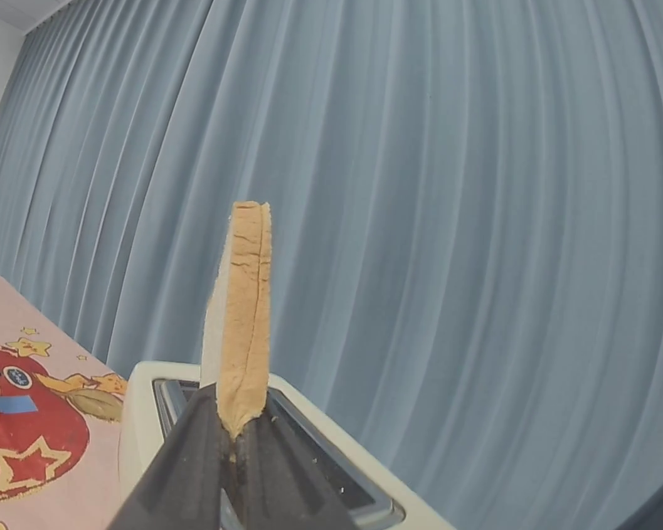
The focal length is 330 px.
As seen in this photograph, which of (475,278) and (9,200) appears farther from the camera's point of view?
(9,200)

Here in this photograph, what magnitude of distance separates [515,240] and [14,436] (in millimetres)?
980

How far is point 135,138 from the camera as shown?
3.743ft

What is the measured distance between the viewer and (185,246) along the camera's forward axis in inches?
39.83

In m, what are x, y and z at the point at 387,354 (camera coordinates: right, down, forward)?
(0.149, 0.229, 0.853)

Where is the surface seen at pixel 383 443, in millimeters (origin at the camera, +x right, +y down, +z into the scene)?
(151, 457, 816)

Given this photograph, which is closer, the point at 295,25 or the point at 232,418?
the point at 232,418

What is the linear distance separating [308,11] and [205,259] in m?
0.98

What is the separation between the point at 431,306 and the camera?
31.68 inches

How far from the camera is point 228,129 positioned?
1033 mm

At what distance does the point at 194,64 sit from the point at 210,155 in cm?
44.7

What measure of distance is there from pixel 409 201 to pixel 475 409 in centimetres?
54.4

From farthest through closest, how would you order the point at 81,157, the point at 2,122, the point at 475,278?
the point at 2,122 > the point at 81,157 > the point at 475,278

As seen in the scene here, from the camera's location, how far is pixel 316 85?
93.5 centimetres

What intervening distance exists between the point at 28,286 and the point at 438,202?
2069 millimetres

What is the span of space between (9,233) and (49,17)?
2.38m

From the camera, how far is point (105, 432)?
1.011 feet

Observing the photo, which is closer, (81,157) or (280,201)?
(280,201)

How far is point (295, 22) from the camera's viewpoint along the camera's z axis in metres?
0.97

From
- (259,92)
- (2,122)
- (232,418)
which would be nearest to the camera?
(232,418)

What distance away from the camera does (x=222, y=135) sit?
1.03 metres

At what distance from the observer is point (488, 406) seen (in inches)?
30.14

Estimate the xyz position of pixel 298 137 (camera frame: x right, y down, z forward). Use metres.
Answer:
(-0.088, -0.391, 0.954)
